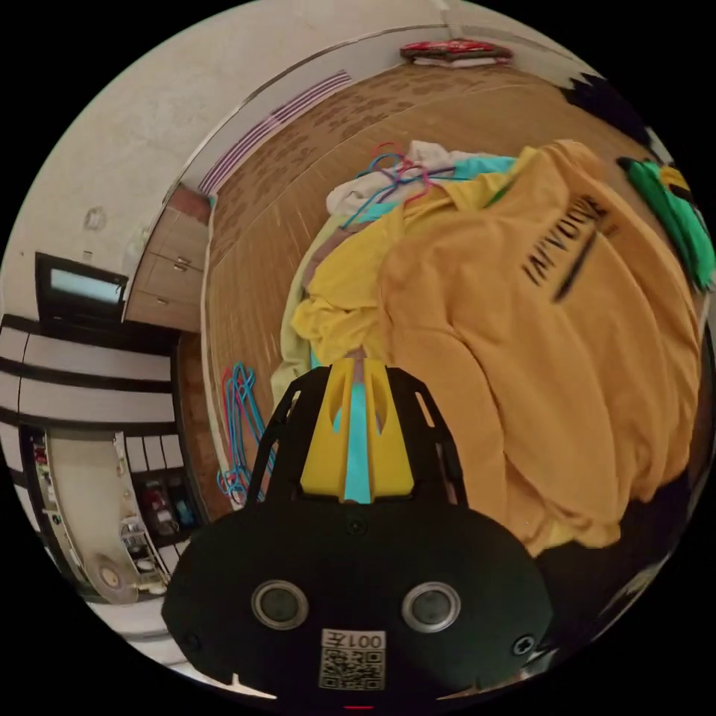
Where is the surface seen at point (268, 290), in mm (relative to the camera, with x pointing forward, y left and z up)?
(495, 242, 190)

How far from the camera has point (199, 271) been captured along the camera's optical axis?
1222 millimetres

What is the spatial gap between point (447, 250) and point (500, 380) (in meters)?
0.17

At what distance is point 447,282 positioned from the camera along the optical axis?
21.6cm

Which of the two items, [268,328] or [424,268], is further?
[268,328]

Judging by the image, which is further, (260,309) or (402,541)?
(260,309)

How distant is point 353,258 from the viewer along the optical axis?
0.29 meters

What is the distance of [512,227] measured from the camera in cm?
18.7

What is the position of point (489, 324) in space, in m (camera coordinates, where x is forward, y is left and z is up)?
(0.194, -0.133, 0.042)

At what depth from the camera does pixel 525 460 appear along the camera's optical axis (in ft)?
0.56

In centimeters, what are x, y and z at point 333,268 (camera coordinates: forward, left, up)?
(30.5, 4.4, 14.7)

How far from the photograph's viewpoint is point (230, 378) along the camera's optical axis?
1.649 ft

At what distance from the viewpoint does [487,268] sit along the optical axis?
0.628 ft

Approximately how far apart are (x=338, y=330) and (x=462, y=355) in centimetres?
17.7

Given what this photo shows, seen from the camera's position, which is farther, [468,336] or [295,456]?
[468,336]

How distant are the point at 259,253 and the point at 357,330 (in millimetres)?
506

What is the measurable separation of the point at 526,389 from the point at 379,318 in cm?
19.3

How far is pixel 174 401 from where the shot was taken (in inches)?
84.88

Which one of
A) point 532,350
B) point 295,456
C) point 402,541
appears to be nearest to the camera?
point 402,541

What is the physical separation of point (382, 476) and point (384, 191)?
427mm

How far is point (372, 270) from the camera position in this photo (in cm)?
27.3

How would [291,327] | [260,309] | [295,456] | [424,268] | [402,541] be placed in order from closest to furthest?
[402,541] → [295,456] → [424,268] → [291,327] → [260,309]

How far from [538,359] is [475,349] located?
72mm
